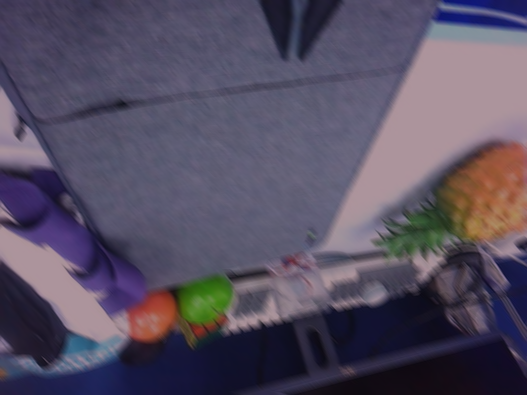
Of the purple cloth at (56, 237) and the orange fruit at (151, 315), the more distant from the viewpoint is the orange fruit.
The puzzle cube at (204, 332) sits 58 centimetres from the camera.
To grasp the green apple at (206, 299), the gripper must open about 8 centimetres.
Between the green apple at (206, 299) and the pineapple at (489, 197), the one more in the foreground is the pineapple.
